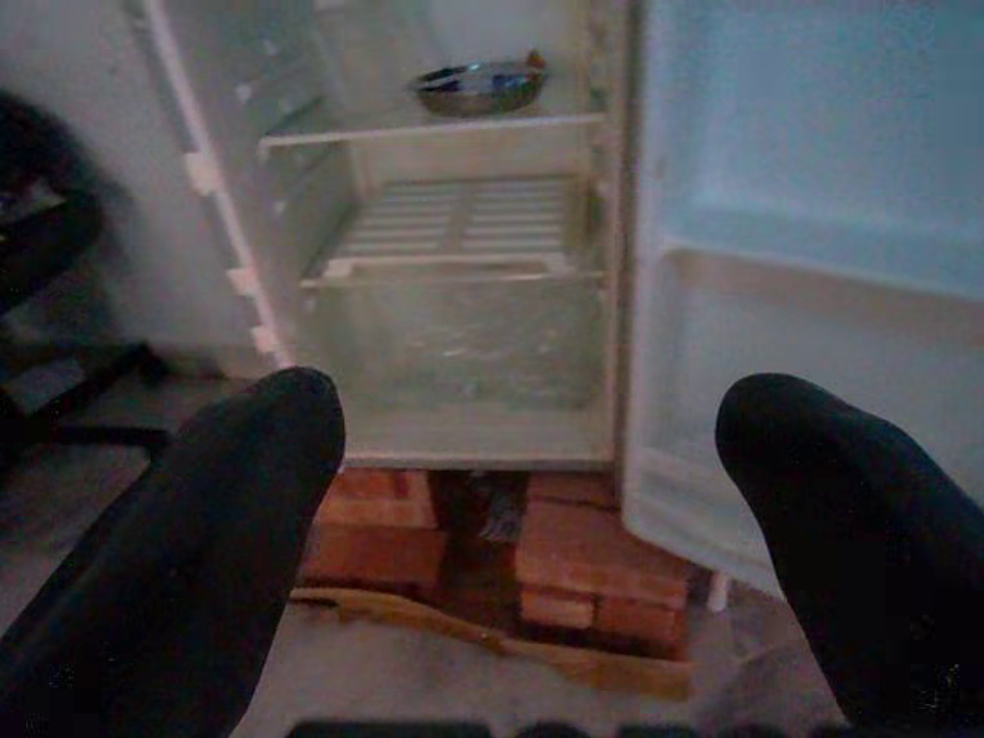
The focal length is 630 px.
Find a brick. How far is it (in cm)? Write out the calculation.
Location: (578, 549)
Endpoints: (520, 540), (690, 566)
Span in pixels = sqrt((690 - 520)**2 + (566 - 540)**2) = 172 px
Physical span ~ 20.3 cm
Distance = focal length * physical span / span in pixels = 630 * 20.3 / 172 = 74.4 cm
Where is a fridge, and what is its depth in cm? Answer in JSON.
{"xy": [735, 185], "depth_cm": 47.2}
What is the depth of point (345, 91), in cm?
77.9
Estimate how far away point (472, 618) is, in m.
0.88
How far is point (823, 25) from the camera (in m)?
0.39
